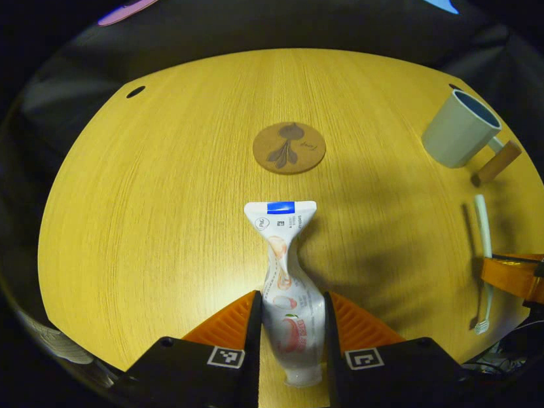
depth check: the toothpaste @ (287, 287) vs the bench @ (158, 188), which is farther

The more distant is the bench.

What's the camera depth reading for the cup @ (461, 129), in m?

Approximately 0.134 m.

Out of the coaster @ (289, 148) and the surface at (348, 234), which is closer in?

Closer: the surface at (348, 234)

Estimate the real-world distance between the bench @ (158, 188) and the coaster @ (289, 148). Use m.

About 0.146 m apart.

I want to know how far the surface at (182, 269) is from the camera. Use m.

The camera is 0.161 m from the surface at (182, 269).

Depth comparison between the surface at (385, 148) and the surface at (187, 346): which is farther?

That's the surface at (385, 148).

Compute the depth of the surface at (176, 116) in camera coordinates. Use m.

I'd estimate 0.262 m.

Range to the surface at (290, 82), in m?

I'd say 0.272 m.

